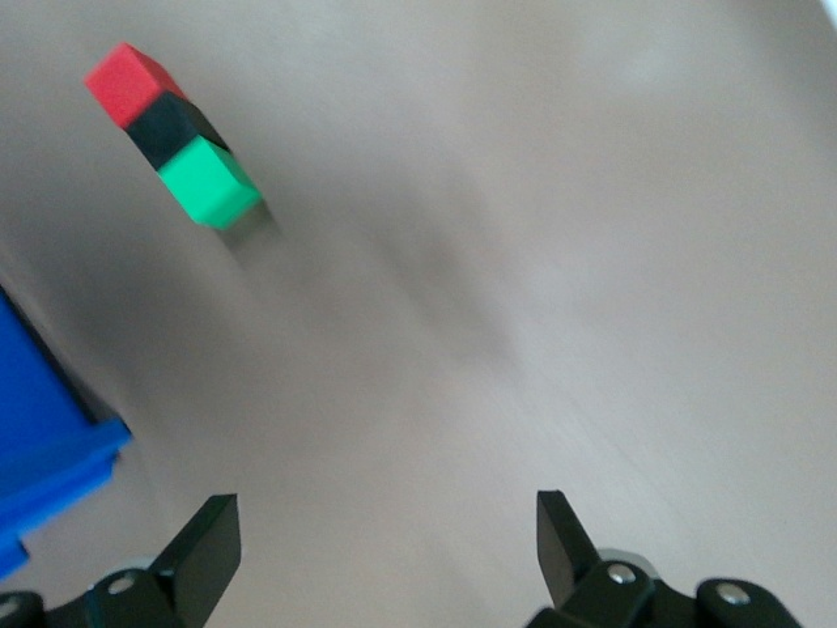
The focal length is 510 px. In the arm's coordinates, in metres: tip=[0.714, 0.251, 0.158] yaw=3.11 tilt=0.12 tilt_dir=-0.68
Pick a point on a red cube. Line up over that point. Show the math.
Red cube: pixel (126, 81)
Where the gripper would land: (427, 398)
Offset right in the picture: about -0.169 m
Offset up in the picture: about 0.192 m
Picture right, in the arm's axes = (cos(yaw), sin(yaw)) = (cos(3.11), sin(3.11)) = (-1.000, 0.032)
Picture up, in the arm's axes = (-sin(yaw), cos(yaw)) = (-0.032, -1.000)
Move = offset right * picture right + offset up * picture up = -0.169 * (-1.000, 0.032) + 0.192 * (-0.032, -1.000) = (0.163, -0.197) m
New position = tip + move = (0.714, 0.251) + (0.163, -0.197) = (0.877, 0.054) m
Distance to move = sqrt(0.163^2 + (-0.197)^2) = 0.256 m
Lined up before moving (within 0.02 m)? 0.256 >= 0.02, so no
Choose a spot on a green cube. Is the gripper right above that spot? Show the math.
Green cube: pixel (204, 177)
Where the gripper would land: (427, 398)
Offset right in the picture: about -0.123 m
Offset up in the picture: about 0.135 m
Picture right, in the arm's axes = (cos(yaw), sin(yaw)) = (cos(3.11), sin(3.11)) = (-1.000, 0.032)
Picture up, in the arm's axes = (-sin(yaw), cos(yaw)) = (-0.032, -1.000)
Move = offset right * picture right + offset up * picture up = -0.123 * (-1.000, 0.032) + 0.135 * (-0.032, -1.000) = (0.119, -0.139) m
New position = tip + move = (0.714, 0.251) + (0.119, -0.139) = (0.833, 0.112) m
Distance to move = sqrt(0.119^2 + (-0.139)^2) = 0.183 m
Lined up (within 0.02 m)? 0.183 >= 0.02, so no
